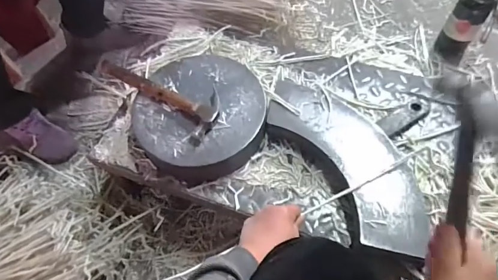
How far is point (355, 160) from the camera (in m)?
0.63
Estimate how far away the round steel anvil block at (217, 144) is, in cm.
69.7
